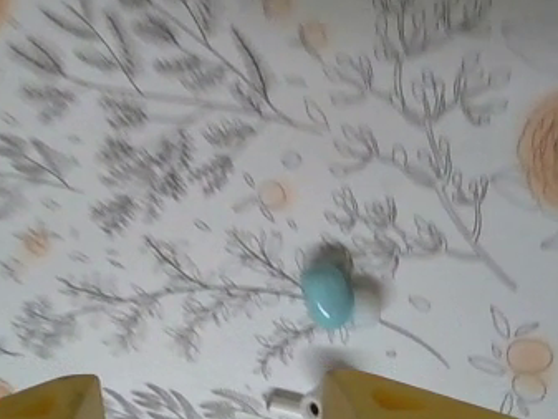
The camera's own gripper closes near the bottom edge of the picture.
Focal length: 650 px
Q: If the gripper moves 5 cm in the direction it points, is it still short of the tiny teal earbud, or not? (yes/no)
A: Yes.
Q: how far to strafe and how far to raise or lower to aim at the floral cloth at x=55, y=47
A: Left: 5.6 cm, up: 0.6 cm.
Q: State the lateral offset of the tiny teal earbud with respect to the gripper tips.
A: Right: 3.8 cm.
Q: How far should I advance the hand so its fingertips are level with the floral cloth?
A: About 16.8 cm.
